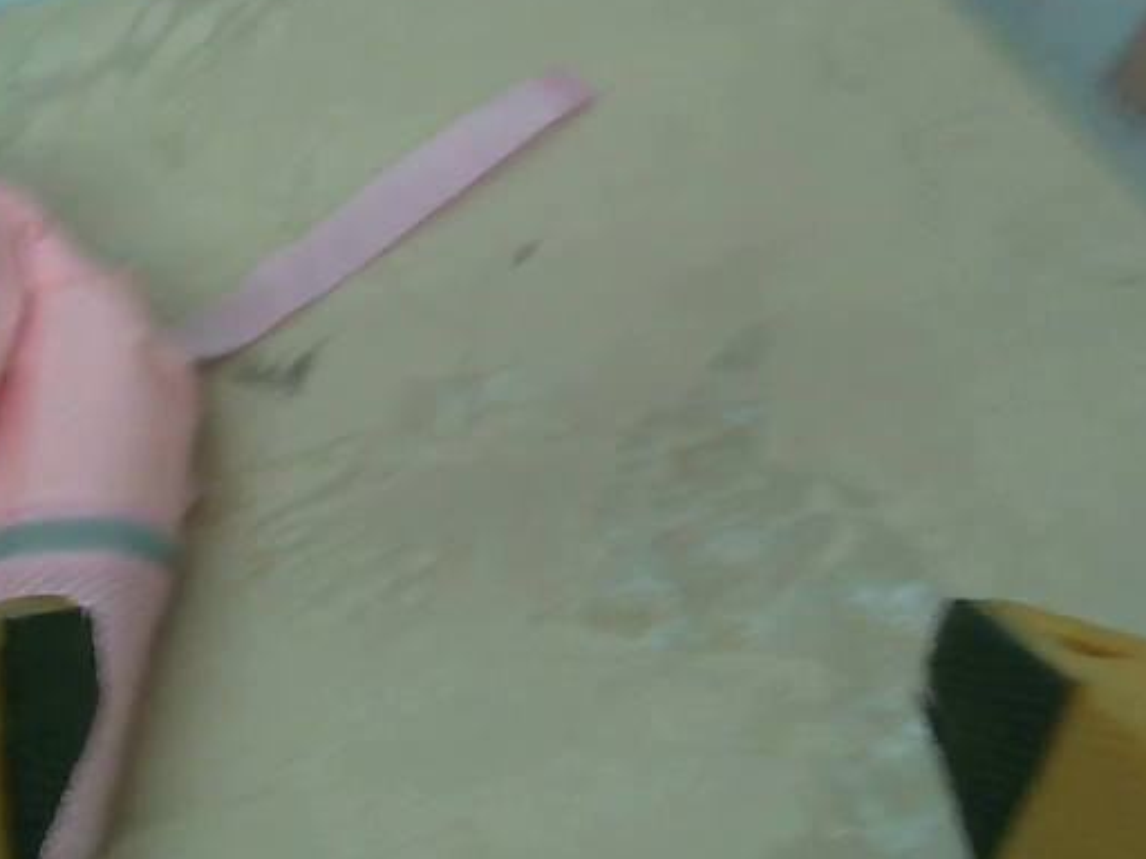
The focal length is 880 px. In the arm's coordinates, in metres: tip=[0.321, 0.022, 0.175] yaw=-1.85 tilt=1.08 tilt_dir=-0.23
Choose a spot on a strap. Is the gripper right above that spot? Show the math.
Strap: at (386, 220)
Where the gripper would land: (578, 816)
Error right in the image ≈ -0.066 m
Error up in the image ≈ 0.206 m
Image right, in the arm's axes = (cos(yaw), sin(yaw)) = (cos(-1.85), sin(-1.85)) = (-0.276, -0.961)
Image up, in the arm's axes = (-sin(yaw), cos(yaw)) = (0.961, -0.276)
Move = error right × image right + error up × image up = -0.066 × (-0.276, -0.961) + 0.206 × (0.961, -0.276) = (0.216, 0.007) m
Goal = tip + move = (0.321, 0.022) + (0.216, 0.007) = (0.537, 0.029) m
Length of the move = √(0.216² + 0.007²) = 0.216 m
Lined up (within 0.02 m)? 0.216 ≥ 0.02, so no
